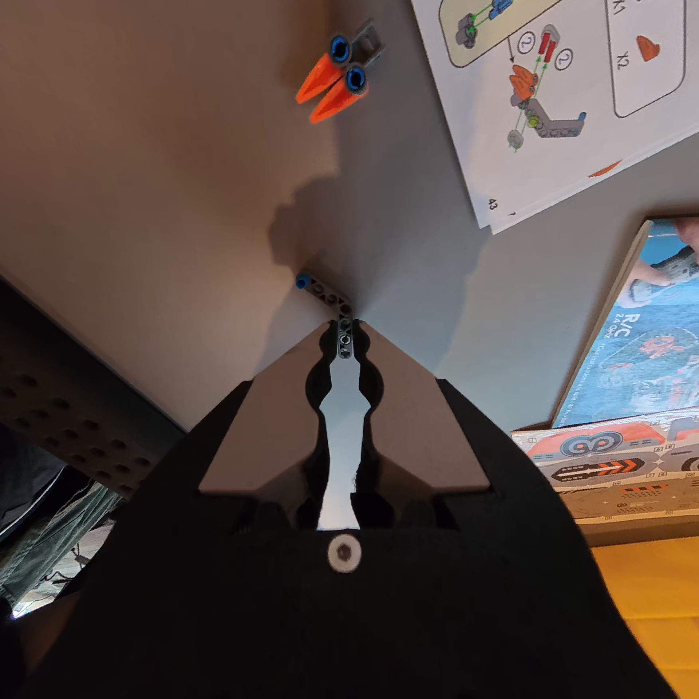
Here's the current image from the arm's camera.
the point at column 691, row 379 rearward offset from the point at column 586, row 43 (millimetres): 64
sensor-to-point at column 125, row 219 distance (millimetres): 136
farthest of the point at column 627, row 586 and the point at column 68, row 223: point at column 627, row 586
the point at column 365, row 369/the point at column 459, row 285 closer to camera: point at column 365, row 369
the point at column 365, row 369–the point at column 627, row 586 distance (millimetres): 309
